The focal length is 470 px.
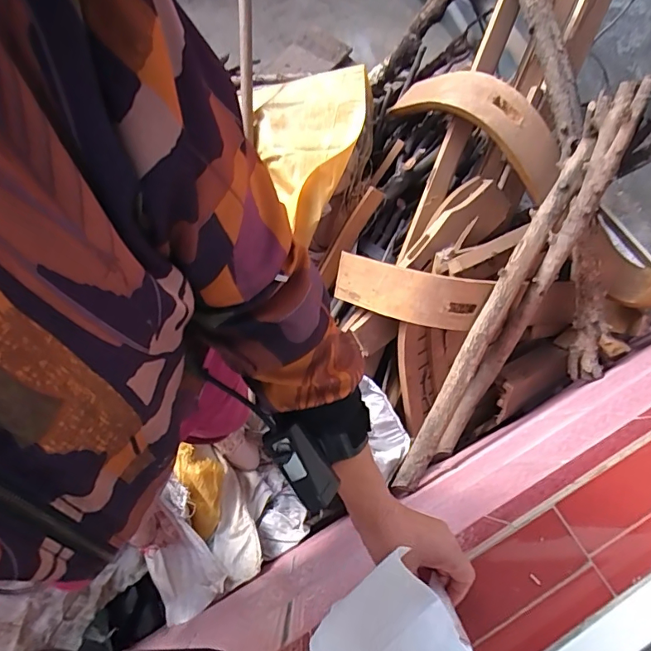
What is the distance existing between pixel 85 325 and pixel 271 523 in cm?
117.5

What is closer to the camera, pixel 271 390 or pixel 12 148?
pixel 12 148

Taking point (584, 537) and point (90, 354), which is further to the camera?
point (584, 537)

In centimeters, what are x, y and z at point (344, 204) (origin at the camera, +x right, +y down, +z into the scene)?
(4.7, -30.5, 118.6)

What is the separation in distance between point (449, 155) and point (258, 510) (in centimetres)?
104.6

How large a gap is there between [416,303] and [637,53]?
41.20 inches

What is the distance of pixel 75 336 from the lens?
206 millimetres

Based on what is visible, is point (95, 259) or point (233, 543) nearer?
point (95, 259)

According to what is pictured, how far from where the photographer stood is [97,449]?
234 mm

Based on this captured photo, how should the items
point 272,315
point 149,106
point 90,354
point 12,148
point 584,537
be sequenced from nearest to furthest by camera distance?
point 12,148 < point 149,106 < point 90,354 < point 272,315 < point 584,537

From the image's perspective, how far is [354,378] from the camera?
0.38 m

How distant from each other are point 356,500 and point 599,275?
91.8cm

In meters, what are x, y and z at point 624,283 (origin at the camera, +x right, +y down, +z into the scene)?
(0.708, -0.099, 1.108)

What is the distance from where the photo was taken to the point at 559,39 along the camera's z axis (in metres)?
0.96

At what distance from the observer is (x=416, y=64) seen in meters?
1.30

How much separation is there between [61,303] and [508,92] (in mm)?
1070

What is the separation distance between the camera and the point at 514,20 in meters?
1.12

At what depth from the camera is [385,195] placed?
1166 mm

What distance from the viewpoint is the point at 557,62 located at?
1010 mm

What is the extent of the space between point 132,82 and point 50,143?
0.130 ft

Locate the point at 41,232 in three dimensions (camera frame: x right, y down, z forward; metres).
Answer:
(-0.106, -0.035, 0.176)

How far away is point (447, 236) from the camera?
111.5 cm

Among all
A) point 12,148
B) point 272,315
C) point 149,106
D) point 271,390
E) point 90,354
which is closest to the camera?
point 12,148
